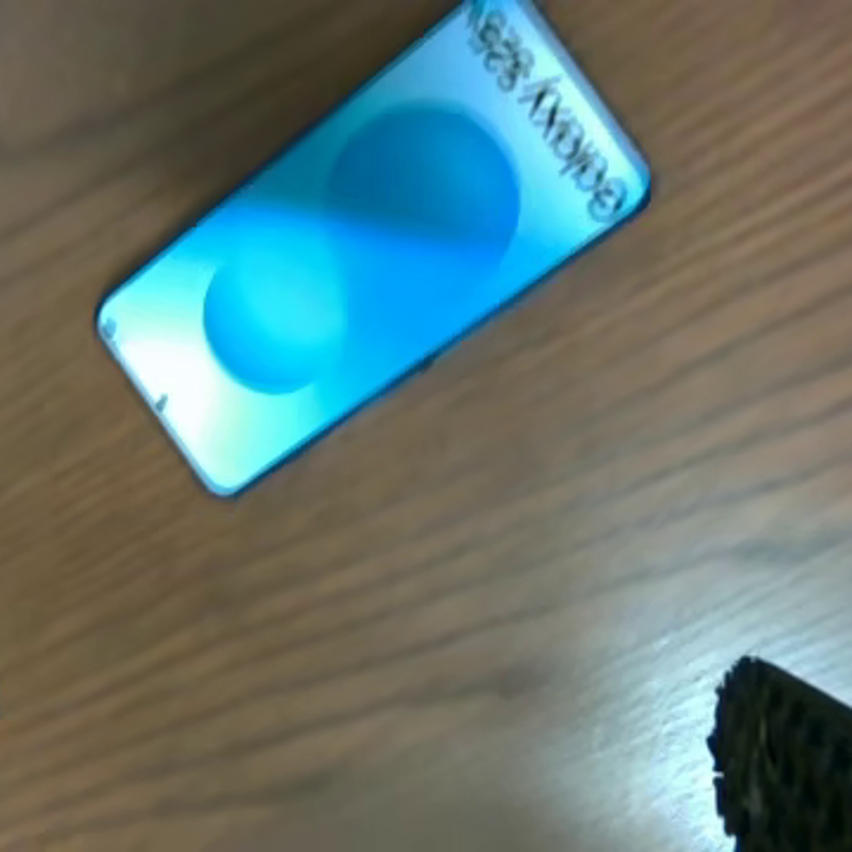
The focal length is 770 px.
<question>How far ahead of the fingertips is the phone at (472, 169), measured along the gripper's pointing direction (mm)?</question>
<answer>About 146 mm, forward only.</answer>
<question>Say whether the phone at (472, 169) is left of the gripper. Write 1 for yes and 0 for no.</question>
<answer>0</answer>
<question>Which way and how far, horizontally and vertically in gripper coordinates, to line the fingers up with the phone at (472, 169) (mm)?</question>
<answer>It's 32 mm to the right and 43 mm up in the gripper's frame.</answer>
